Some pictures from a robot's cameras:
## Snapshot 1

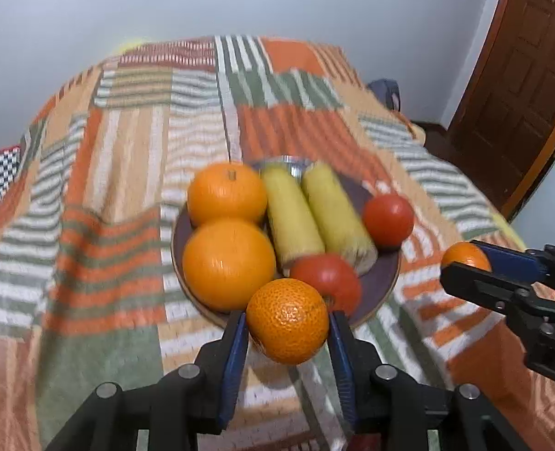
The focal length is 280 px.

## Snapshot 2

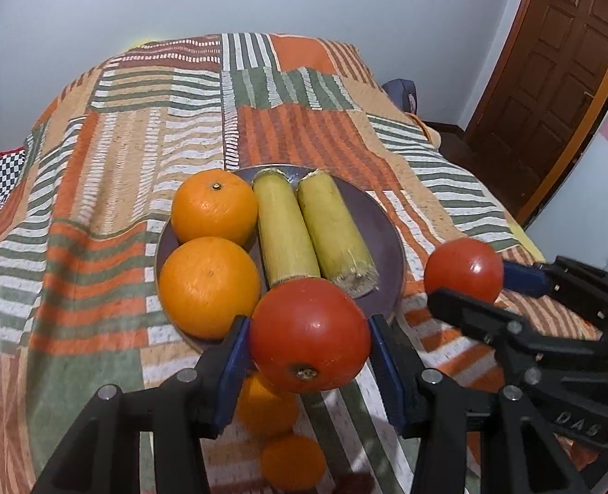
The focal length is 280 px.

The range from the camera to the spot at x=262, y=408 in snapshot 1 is 14.7 cm.
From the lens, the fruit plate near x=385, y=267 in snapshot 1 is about 21.7 cm away.
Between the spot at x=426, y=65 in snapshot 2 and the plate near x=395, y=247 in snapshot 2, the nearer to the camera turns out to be the plate near x=395, y=247 in snapshot 2.
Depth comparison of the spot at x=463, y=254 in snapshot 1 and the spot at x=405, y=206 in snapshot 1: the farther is the spot at x=405, y=206 in snapshot 1.
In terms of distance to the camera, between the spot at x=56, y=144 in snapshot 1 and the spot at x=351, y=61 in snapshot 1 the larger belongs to the spot at x=351, y=61 in snapshot 1.
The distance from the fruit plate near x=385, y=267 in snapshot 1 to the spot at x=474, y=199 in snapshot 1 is 24.0 cm.
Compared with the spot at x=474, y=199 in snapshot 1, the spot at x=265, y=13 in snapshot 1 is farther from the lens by 66.0 cm.
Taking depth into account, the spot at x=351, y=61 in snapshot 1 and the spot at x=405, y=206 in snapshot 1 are 144.9 cm apart.
